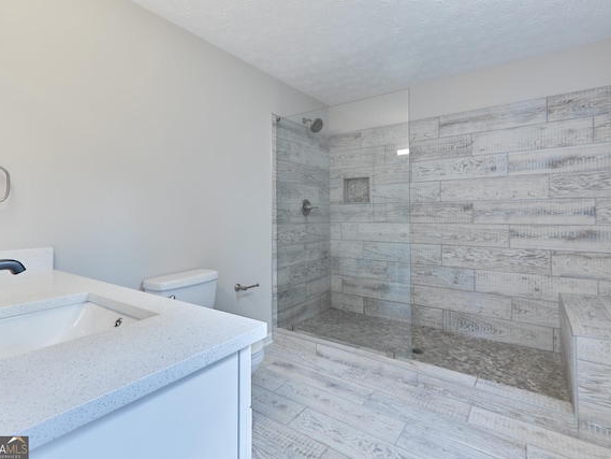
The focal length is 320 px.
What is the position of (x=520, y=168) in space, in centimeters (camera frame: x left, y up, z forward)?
(-171, 49, 256)

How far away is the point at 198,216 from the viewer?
2147 mm

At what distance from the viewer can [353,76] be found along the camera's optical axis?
2766 mm

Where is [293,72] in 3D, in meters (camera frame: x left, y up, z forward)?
(0.10, 1.31, 2.67)

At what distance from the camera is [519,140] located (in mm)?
2562

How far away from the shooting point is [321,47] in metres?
2.29

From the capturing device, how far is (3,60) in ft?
4.47

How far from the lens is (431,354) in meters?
2.46

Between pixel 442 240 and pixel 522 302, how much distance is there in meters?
0.77

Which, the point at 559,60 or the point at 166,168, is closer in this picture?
the point at 166,168

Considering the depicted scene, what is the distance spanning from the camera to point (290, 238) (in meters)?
2.99

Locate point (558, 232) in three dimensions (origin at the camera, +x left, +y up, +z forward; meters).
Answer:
(-1.92, -0.02, 2.43)

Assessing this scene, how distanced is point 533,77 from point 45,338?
11.0 ft

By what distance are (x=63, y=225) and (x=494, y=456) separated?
2.28 metres

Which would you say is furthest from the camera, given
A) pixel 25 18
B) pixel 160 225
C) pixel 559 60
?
pixel 559 60

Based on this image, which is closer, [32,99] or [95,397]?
[95,397]

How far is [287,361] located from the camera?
239 centimetres

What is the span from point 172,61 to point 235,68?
55 cm

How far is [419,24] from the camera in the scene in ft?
6.65

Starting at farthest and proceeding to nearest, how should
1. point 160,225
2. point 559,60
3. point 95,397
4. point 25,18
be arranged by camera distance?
point 559,60 > point 160,225 > point 25,18 > point 95,397

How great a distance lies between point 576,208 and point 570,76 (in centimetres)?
97

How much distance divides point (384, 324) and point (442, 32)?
228 cm
